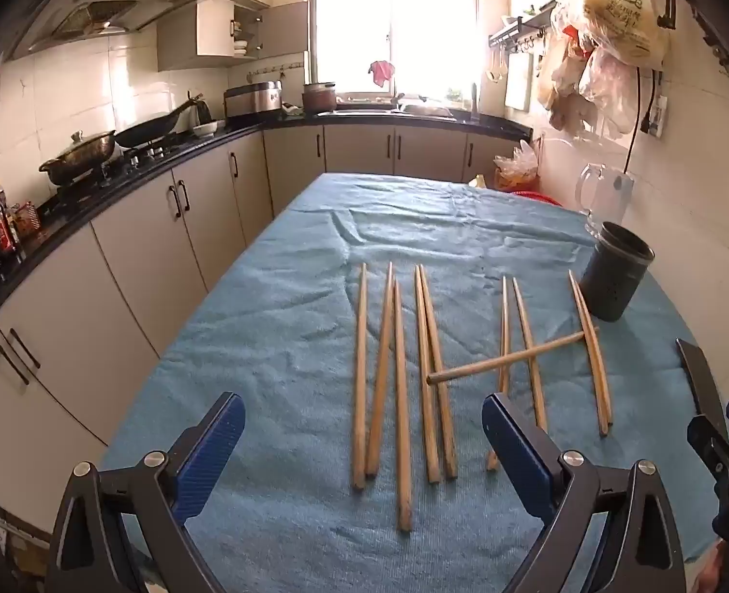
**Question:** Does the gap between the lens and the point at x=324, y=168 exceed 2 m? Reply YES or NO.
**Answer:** NO.

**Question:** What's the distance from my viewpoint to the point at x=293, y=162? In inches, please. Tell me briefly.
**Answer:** The estimated depth of the point at x=293, y=162 from the camera is 59.7 in.

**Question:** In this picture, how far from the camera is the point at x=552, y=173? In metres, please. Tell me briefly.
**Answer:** The distance from the camera to the point at x=552, y=173 is 0.999 m.

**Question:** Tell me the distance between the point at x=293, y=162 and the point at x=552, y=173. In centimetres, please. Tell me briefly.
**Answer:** Going straight from the point at x=293, y=162 to the point at x=552, y=173 covers 131.4 cm.

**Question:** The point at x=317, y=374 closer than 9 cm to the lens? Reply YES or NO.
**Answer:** NO.

